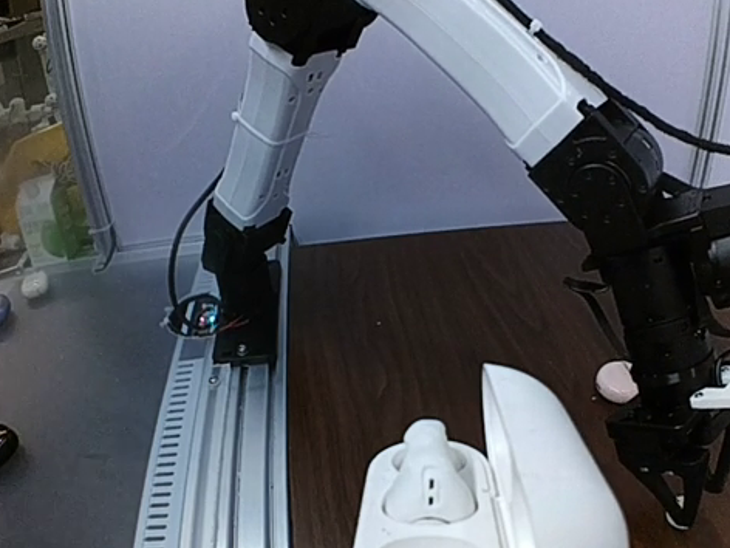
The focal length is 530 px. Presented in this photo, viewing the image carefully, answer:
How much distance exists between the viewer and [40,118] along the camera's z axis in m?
0.938

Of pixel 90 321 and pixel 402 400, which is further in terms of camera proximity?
pixel 90 321

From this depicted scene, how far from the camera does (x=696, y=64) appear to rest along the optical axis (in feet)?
2.340

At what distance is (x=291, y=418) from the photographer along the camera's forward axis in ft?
1.536

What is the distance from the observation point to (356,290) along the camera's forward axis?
25.31 inches

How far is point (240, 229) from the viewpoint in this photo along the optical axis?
50.4cm

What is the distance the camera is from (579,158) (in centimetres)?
27.0

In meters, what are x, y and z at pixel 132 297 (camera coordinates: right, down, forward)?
(-0.314, 0.029, 0.662)

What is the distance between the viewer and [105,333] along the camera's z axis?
594mm

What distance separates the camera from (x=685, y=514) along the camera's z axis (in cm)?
29.1

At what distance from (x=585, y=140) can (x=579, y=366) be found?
0.305m

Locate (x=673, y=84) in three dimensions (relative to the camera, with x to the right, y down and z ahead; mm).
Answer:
(506, -326, 732)

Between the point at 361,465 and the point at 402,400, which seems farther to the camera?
the point at 402,400

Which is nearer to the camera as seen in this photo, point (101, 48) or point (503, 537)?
point (503, 537)

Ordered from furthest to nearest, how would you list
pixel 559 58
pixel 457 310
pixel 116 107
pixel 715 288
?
pixel 116 107 > pixel 457 310 > pixel 559 58 > pixel 715 288

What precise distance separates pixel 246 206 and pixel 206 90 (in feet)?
0.957

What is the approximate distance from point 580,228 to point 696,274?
7.5 centimetres

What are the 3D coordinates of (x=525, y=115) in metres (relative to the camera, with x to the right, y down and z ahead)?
(0.090, -0.091, 0.281)

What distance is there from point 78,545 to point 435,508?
41.2 cm

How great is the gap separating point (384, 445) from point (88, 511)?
0.882ft

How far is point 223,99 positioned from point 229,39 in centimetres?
8.5

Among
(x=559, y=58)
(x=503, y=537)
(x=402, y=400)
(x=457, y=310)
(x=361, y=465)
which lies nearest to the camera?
(x=503, y=537)

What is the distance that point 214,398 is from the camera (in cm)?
49.3
